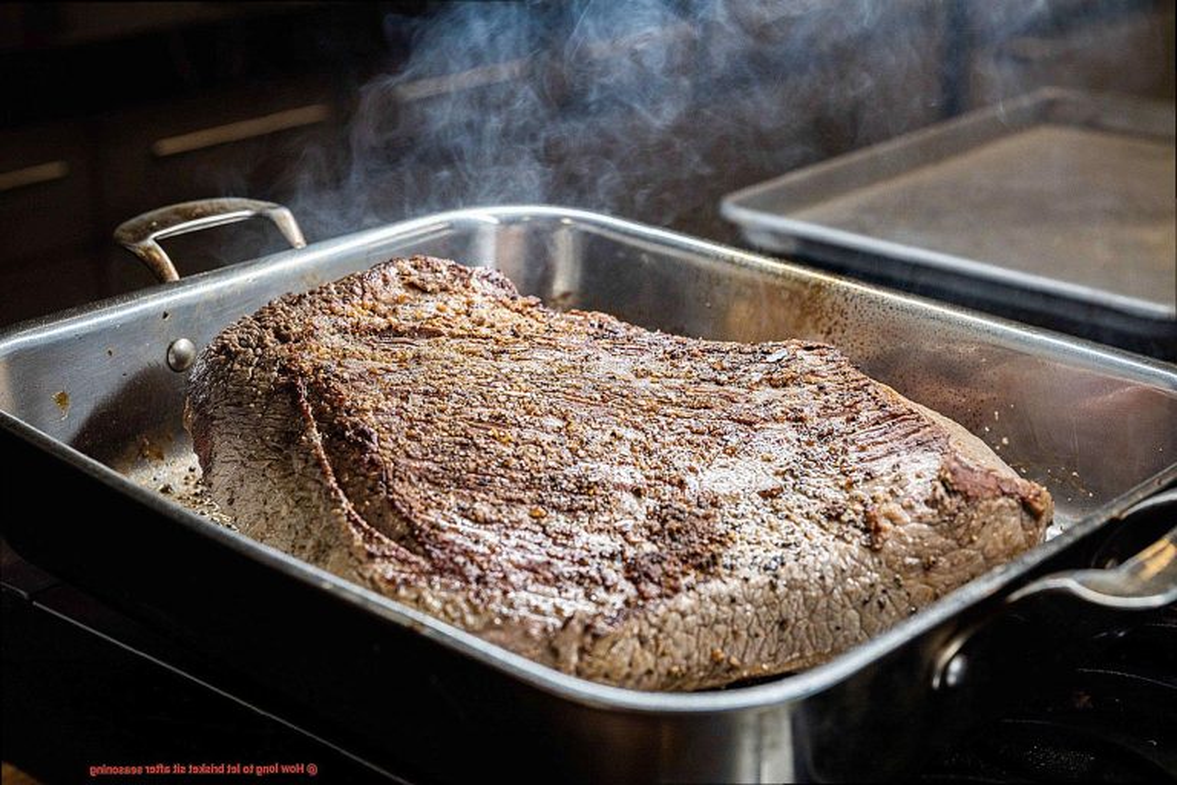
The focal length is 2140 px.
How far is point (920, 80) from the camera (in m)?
1.73
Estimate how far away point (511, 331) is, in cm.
94.4
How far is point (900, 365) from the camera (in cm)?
97.7
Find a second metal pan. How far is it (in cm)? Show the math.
Location: (1001, 215)
Endpoints: (722, 203), (1173, 221)
Size in the image = sqrt((1173 - 722)^2 + (221 - 203)^2) = 451 px
Actual size ≈ 29.0 cm
Distance from the camera = focal length * actual size / size in the image = 2140 * 29.0 / 451 = 137.6 cm
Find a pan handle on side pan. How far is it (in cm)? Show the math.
Location: (196, 221)
Endpoints: (115, 241), (288, 210)
Size in the image = sqrt((288 - 115)^2 + (241 - 210)^2) = 176 px
Actual size ≈ 8.3 cm
Distance from the camera = focal length * actual size / size in the image = 2140 * 8.3 / 176 = 100.9 cm
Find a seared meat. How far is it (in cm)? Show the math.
Location: (592, 477)
Endpoints: (193, 403), (1039, 538)
Size in the image = sqrt((1039 - 193)^2 + (538 - 403)^2) = 857 px
Actual size ≈ 33.3 cm
Distance from the camera = focal length * actual size / size in the image = 2140 * 33.3 / 857 = 83.2 cm
